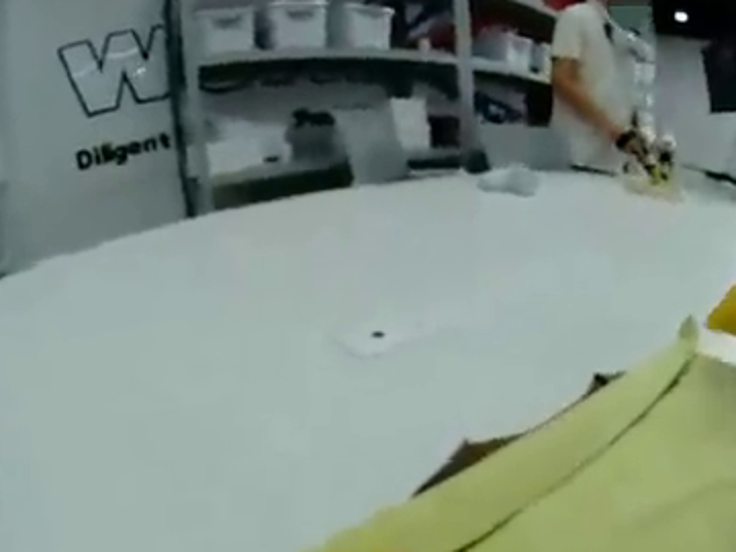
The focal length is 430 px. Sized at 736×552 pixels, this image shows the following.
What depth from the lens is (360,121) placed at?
6.188ft

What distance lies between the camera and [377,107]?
9.201 feet

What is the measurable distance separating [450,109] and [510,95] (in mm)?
578

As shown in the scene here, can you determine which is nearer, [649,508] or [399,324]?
[649,508]

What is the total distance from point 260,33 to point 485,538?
7.126ft

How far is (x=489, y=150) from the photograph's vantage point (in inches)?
48.64

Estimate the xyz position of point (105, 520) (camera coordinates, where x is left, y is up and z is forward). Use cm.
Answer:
(13.1, -11.5, 16.0)

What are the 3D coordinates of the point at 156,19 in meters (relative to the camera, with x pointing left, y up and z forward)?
(1.100, 1.491, 1.898)

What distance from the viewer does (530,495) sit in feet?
0.556

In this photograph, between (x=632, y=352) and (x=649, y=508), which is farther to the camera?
(x=632, y=352)

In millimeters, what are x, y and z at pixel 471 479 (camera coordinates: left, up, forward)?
(-49, -91, 180)

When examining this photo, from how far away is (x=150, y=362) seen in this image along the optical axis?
0.985 ft

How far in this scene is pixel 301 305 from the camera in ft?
1.251

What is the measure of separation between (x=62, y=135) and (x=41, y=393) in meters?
2.218

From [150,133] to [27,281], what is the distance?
1.837m

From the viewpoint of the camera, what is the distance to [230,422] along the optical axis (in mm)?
235

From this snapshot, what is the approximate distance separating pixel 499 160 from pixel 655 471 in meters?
1.198

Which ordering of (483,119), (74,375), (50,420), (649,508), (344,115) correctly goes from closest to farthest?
(649,508) < (50,420) < (74,375) < (344,115) < (483,119)

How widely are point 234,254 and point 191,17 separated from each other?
1.526m

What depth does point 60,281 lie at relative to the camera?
520 mm

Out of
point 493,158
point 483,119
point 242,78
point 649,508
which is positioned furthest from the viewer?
point 483,119

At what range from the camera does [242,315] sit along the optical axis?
0.369 metres
